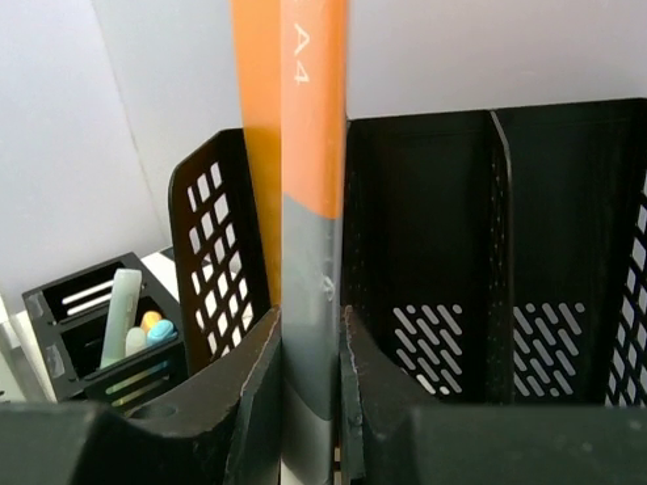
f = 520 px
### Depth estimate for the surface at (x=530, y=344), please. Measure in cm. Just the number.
35.6

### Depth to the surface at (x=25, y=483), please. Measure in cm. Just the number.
3.1

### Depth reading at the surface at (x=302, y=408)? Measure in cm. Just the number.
11.3

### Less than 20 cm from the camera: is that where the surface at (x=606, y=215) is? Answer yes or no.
No.

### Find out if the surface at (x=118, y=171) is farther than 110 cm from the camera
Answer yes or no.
No.

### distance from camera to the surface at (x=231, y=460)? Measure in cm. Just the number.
6.5

